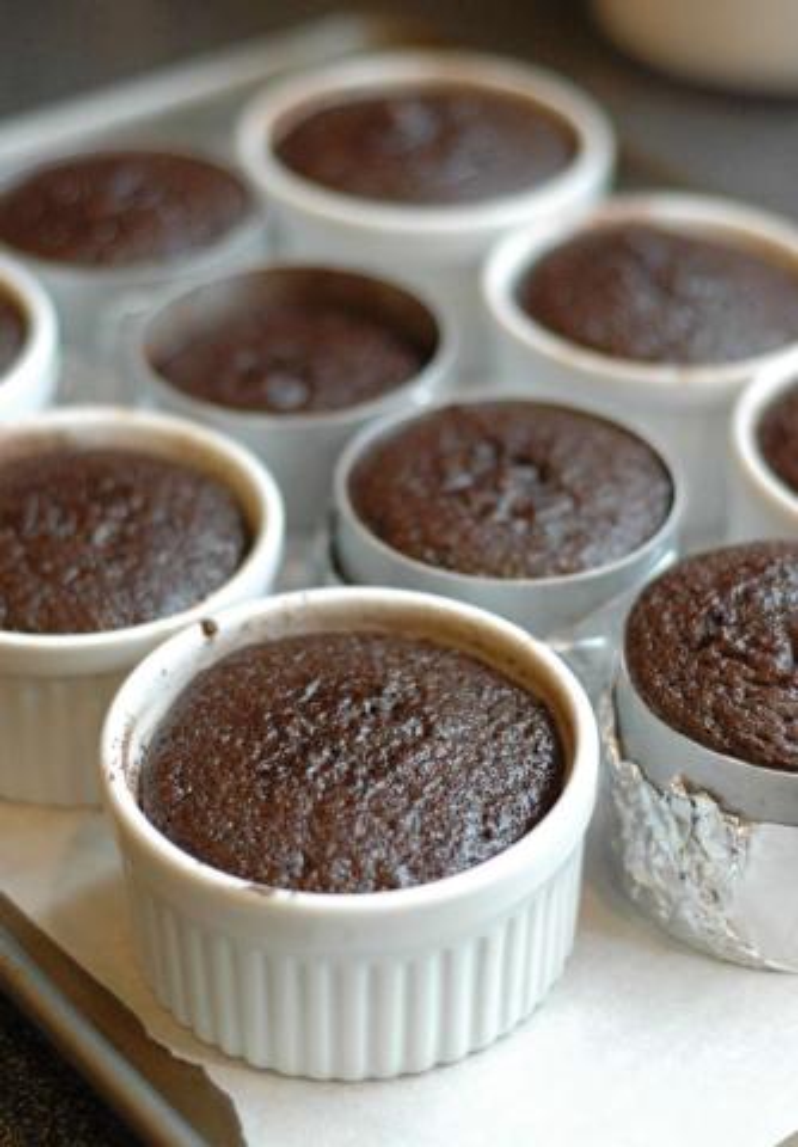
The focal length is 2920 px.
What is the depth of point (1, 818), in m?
0.60
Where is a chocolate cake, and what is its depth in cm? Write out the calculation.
Pixel: (350, 765)
Edge pixels: (144, 770), (560, 756)
Size in the image = sqrt((560 - 144)^2 + (770 - 756)^2) = 416 px
True size: about 7.8 cm
Distance = focal length * true size / size in the image = 2920 * 7.8 / 416 = 54.8 cm
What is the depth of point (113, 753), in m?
0.55
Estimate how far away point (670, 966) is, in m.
0.56
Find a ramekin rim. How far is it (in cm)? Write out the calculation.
Pixel: (369, 899)
Edge pixels: (101, 775), (593, 775)
Size in the image = 593 - 101 = 492 px
True size: about 9.0 cm
Distance = focal length * true size / size in the image = 2920 * 9.0 / 492 = 53.4 cm
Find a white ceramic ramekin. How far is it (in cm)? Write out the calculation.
Pixel: (366, 940)
Edge pixels: (132, 902), (576, 859)
Size in the image = sqrt((576 - 132)^2 + (902 - 859)^2) = 446 px
True size: about 8.1 cm
Distance = focal length * true size / size in the image = 2920 * 8.1 / 446 = 53.0 cm
